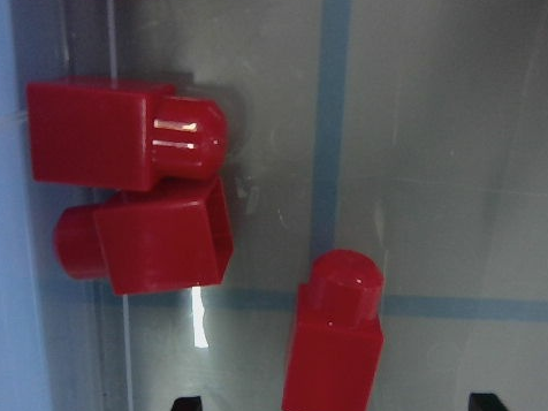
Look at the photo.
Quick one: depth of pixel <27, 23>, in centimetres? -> 16.0 cm
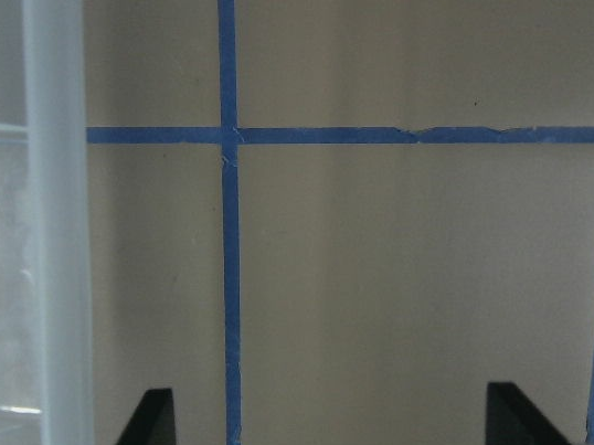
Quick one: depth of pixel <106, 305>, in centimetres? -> 33.7 cm
